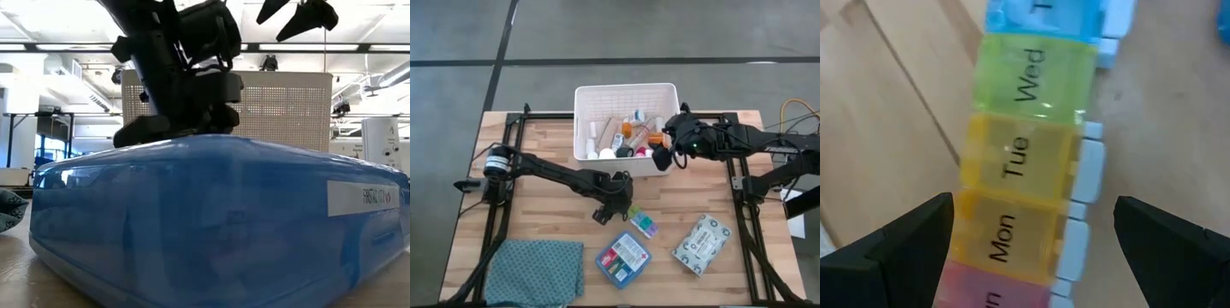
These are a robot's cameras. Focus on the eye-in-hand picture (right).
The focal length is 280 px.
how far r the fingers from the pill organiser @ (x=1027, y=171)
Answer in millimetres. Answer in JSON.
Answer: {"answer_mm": 16}
